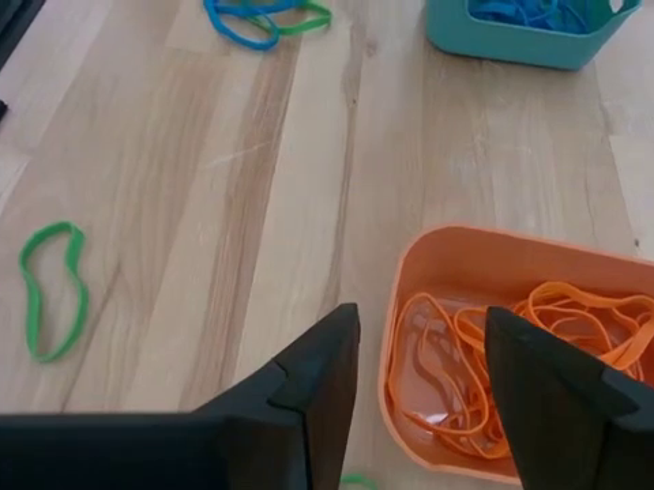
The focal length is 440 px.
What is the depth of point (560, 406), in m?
0.071
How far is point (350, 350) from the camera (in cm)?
8.4
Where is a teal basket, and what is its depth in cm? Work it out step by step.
Position in the image: (469, 36)
Edge pixels: (428, 35), (611, 35)
Apparent size = 611 - 428 = 183 px
True size: about 13.3 cm
Depth = focal length * true size / apparent size = 440 * 13.3 / 183 = 32.0 cm
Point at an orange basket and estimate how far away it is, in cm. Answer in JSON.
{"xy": [474, 266], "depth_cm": 22.0}
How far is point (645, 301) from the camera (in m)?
0.217
